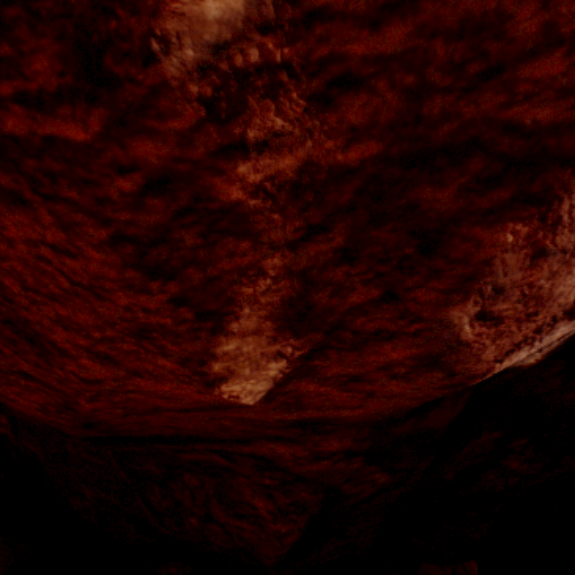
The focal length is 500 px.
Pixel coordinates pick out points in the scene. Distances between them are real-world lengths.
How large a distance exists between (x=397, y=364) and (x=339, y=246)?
3.86ft

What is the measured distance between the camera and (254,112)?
1977 millimetres

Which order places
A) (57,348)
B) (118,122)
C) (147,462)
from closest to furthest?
(118,122), (57,348), (147,462)

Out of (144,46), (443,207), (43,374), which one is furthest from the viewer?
(43,374)

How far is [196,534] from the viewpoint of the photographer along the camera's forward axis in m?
5.99

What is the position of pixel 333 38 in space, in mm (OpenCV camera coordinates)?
(175, -931, 1909)

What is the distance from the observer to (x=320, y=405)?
375cm

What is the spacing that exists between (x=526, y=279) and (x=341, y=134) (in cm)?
151

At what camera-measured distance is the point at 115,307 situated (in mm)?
2611

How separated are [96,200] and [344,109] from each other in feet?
3.64

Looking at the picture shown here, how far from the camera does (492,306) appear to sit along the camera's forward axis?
9.81ft

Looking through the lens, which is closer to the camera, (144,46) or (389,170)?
(144,46)

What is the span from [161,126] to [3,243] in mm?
1223

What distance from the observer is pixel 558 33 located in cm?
198

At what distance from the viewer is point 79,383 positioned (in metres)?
3.17

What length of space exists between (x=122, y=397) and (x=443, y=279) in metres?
2.20

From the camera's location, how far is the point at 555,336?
12.0ft

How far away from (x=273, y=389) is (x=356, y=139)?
1.80 meters

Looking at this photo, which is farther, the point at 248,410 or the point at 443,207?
the point at 248,410

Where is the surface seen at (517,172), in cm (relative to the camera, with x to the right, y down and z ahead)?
(112, -55, 242)

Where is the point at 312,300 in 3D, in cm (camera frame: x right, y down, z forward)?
(14, 7, 276)

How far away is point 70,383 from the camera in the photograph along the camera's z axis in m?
3.27

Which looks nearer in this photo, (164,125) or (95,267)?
(164,125)
